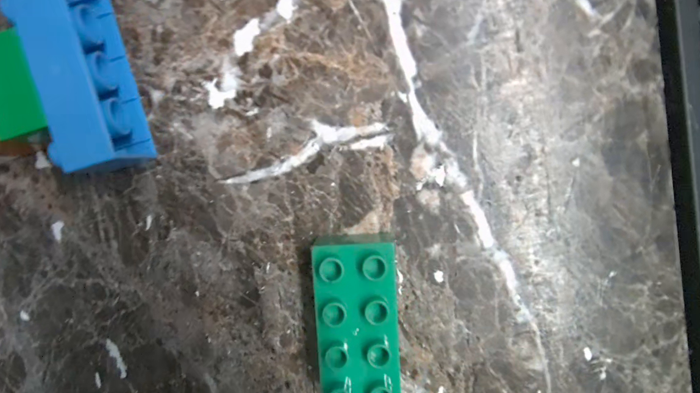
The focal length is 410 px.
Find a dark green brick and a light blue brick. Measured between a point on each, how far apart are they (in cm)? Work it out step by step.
Dark green brick: pixel (353, 262), depth ≈ 15.5 cm
Light blue brick: pixel (60, 11), depth ≈ 13.5 cm
Difference in the image plane ≈ 12.5 cm
Depth difference = 15.5 − 13.5 = 2.0 cm
Distance = √(difference in the image plane² + depth difference²) = √(12.5² + 2.0²) = 12.7 cm
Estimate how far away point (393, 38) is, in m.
0.163
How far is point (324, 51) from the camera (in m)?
0.164
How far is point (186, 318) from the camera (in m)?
0.180
